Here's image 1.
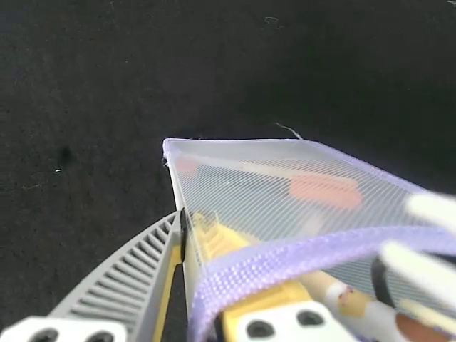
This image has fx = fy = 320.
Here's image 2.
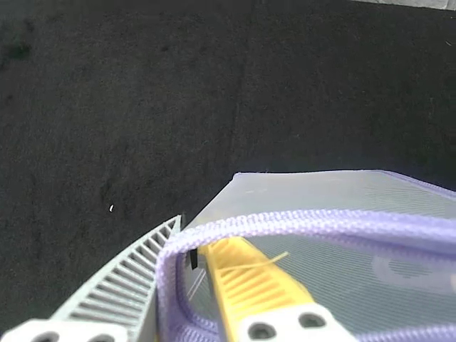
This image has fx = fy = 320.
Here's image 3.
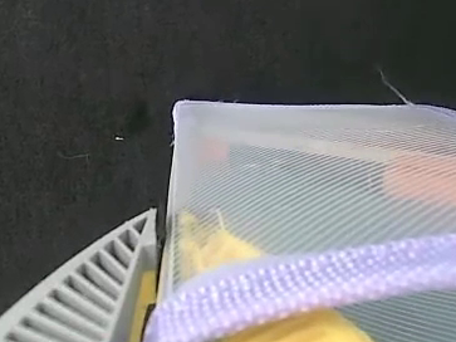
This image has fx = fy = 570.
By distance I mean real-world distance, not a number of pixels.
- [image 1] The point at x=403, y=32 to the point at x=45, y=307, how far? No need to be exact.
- The distance of the point at x=403, y=32 from the point at x=45, y=307 is about 448 mm.
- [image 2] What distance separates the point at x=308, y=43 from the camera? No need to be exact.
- Looking through the camera, the point at x=308, y=43 is about 268 mm away.
